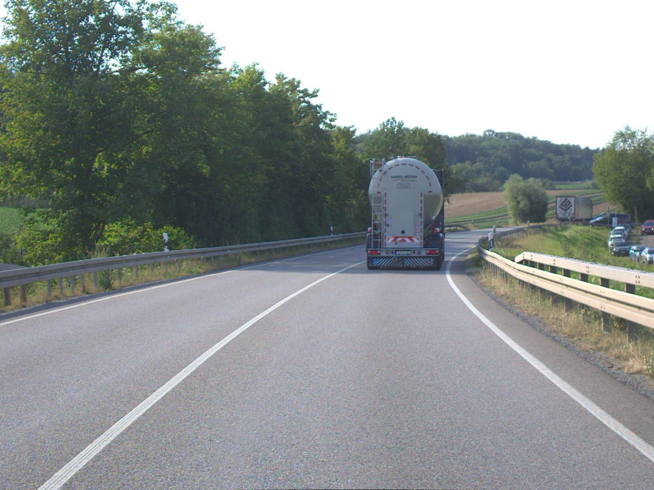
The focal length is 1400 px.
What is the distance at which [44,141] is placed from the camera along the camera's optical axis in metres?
56.8

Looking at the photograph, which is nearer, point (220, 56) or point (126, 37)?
point (126, 37)

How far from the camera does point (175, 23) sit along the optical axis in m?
58.3

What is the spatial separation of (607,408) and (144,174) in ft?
146

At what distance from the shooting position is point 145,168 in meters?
54.7

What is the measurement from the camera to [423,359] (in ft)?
50.3

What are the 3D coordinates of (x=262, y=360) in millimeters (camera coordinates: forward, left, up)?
(14996, 692, -1231)

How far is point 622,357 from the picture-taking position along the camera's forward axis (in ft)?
52.3

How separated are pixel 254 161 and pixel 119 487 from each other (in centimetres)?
5956

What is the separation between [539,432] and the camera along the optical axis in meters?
10.1

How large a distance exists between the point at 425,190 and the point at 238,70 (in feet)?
74.8

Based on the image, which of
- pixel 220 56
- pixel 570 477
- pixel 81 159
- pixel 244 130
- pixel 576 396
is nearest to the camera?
pixel 570 477

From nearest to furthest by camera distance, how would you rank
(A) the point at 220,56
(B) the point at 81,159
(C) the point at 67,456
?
1. (C) the point at 67,456
2. (B) the point at 81,159
3. (A) the point at 220,56

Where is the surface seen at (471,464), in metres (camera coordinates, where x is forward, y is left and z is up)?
(8.69, -0.89, -1.36)

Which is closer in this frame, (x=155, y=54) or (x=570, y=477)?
(x=570, y=477)

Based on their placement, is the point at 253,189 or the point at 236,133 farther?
the point at 253,189

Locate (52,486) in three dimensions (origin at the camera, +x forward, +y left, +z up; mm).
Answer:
(7821, 1531, -1335)

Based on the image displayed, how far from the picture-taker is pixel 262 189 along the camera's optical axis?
74.1 metres

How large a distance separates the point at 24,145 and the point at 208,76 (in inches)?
523

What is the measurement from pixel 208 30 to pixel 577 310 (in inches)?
1435

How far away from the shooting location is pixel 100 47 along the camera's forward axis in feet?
182

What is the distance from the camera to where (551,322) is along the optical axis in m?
21.2

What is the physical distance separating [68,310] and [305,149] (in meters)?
52.4
